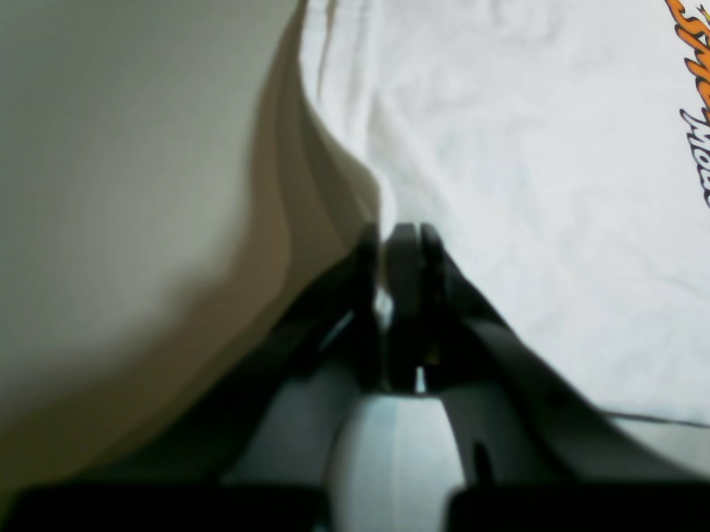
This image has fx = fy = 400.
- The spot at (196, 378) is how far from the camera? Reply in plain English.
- Maybe 11.1 centimeters.
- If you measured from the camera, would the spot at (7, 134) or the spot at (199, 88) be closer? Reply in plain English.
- The spot at (7, 134) sits closer.
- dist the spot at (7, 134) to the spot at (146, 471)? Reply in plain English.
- Around 11.1 centimeters.
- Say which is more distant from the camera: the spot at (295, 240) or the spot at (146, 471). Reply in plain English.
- Farther: the spot at (295, 240)
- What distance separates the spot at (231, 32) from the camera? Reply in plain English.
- 14.7 centimeters or so.
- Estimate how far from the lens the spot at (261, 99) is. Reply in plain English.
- 14.3 centimeters, roughly.
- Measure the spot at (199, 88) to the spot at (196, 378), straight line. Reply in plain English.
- Somewhere around 9.3 centimeters.
